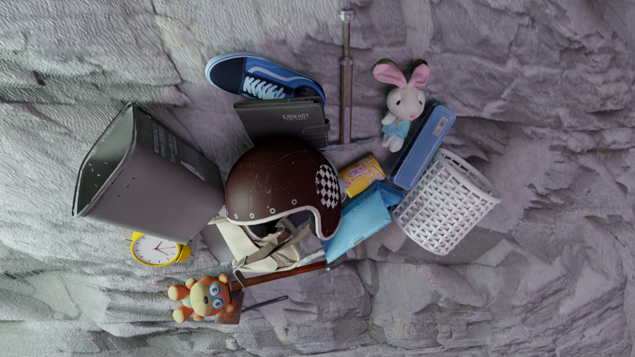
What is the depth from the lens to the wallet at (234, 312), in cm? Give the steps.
Edge pixels: (234, 291), (226, 324)
Real size across the line of sight ≈ 9.3 cm
Apparent size = √((234 − 226)² + (324 − 291)²) = 34 px
Focal length ≈ 460 px
Distance from the camera = focal length × real size ÷ apparent size = 460 × 9.3 ÷ 34 = 125.8 cm
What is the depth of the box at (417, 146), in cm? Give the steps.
Edge pixels: (446, 107), (398, 186)
Real size across the line of sight ≈ 21.4 cm
Apparent size = √((446 − 398)² + (186 − 107)²) = 92 px
Distance from the camera = focal length × real size ÷ apparent size = 460 × 21.4 ÷ 92 = 107.0 cm
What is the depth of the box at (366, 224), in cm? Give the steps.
Edge pixels: (324, 251), (402, 191)
Real size across the line of sight ≈ 23.6 cm
Apparent size = √((402 − 324)² + (251 − 191)²) = 98 px
Distance from the camera = focal length × real size ÷ apparent size = 460 × 23.6 ÷ 98 = 110.8 cm
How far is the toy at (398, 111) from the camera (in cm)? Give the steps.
Edge pixels: (393, 62), (391, 152)
Real size across the line of sight ≈ 19.4 cm
Apparent size = √((393 − 391)² + (152 − 62)²) = 90 px
Distance from the camera = focal length × real size ÷ apparent size = 460 × 19.4 ÷ 90 = 99.2 cm
